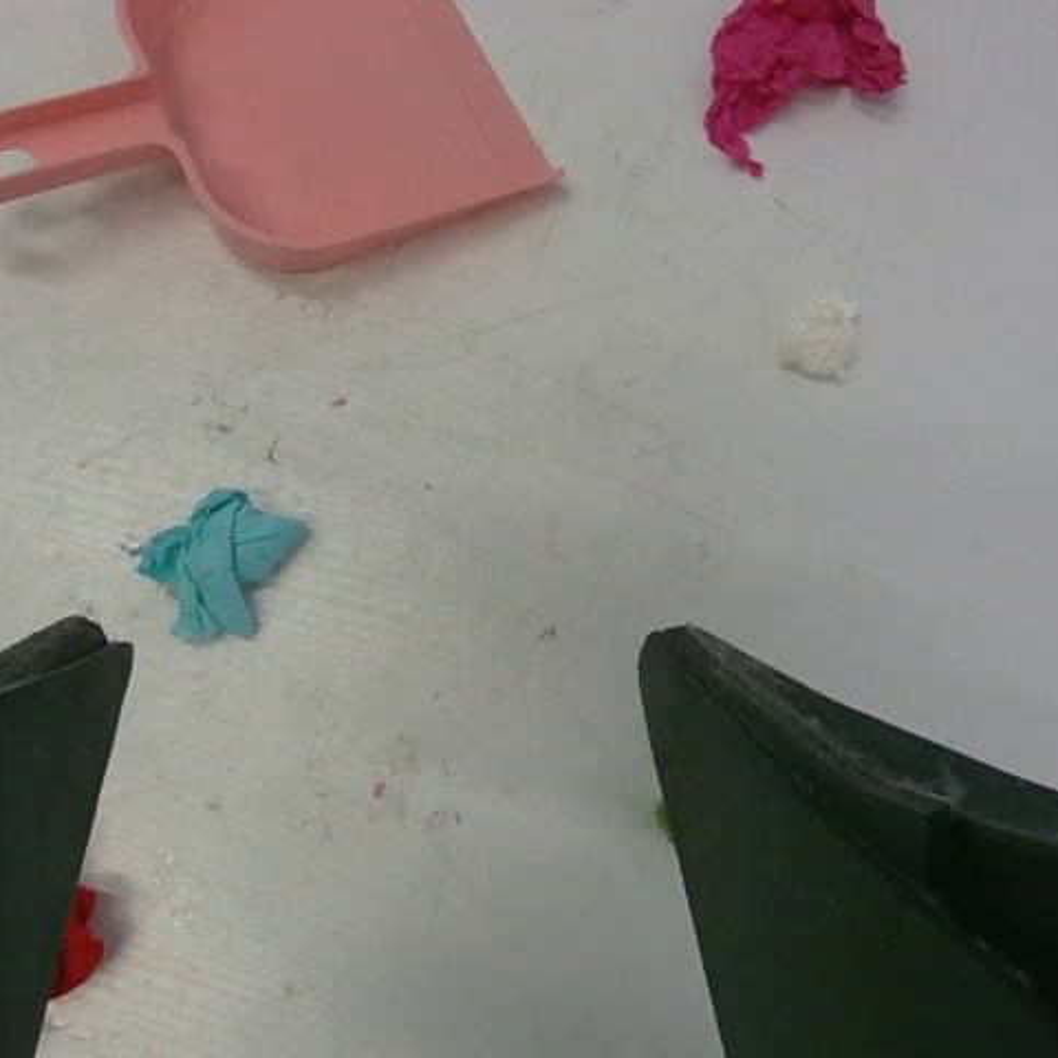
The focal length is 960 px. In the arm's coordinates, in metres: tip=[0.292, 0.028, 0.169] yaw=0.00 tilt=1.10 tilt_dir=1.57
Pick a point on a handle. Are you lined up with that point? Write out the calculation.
Handle: pixel (89, 133)
Spot straight below the gripper: (392, 699)
Gap right in the image ~ -0.102 m
Gap up in the image ~ 0.188 m
Image right, in the arm's axes = (cos(yaw), sin(yaw)) = (cos(0.00), sin(0.00)) = (1.000, 0.000)
Image up, in the arm's axes = (-sin(yaw), cos(yaw)) = (0.000, 1.000)
Move = gap right * image right + gap up * image up = -0.102 * (1.000, 0.000) + 0.188 * (0.000, 1.000) = (-0.102, 0.188) m
Target = tip + move = (0.292, 0.028) + (-0.102, 0.188) = (0.190, 0.216) m
Length of the move = sqrt((-0.102)**2 + 0.188**2) = 0.214 m
Lined up (within 0.02 m)? 0.214 >= 0.02, so no
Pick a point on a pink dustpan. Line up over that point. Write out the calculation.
Pink dustpan: pixel (329, 111)
Spot straight below the gripper: (392, 699)
Gap right in the image ~ -0.023 m
Gap up in the image ~ 0.216 m
Image right, in the arm's axes = (cos(yaw), sin(yaw)) = (cos(0.00), sin(0.00)) = (1.000, 0.000)
Image up, in the arm's axes = (-sin(yaw), cos(yaw)) = (0.000, 1.000)
Move = gap right * image right + gap up * image up = -0.023 * (1.000, 0.000) + 0.216 * (0.000, 1.000) = (-0.023, 0.216) m
Target = tip + move = (0.292, 0.028) + (-0.023, 0.216) = (0.269, 0.244) m
Length of the move = sqrt((-0.023)**2 + 0.216**2) = 0.217 m
Lined up to begin with (within 0.02 m)? 0.217 >= 0.02, so no
